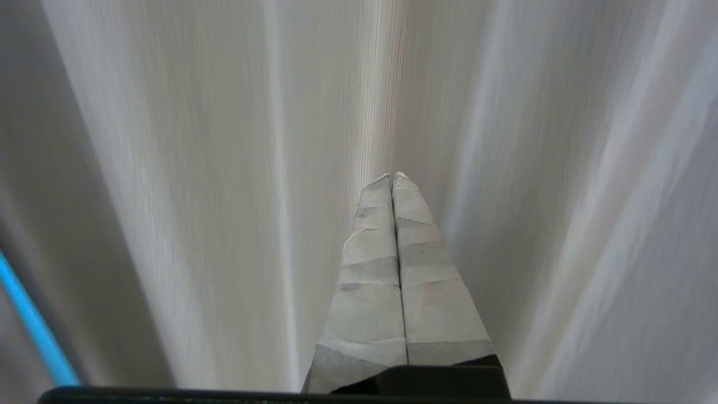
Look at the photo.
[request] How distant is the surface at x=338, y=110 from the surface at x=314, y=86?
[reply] 3.0 cm
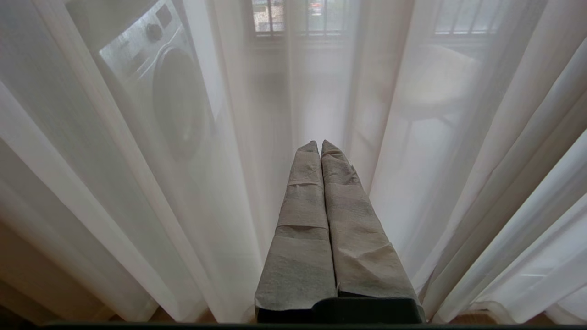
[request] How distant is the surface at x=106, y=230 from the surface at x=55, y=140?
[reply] 28.3 cm
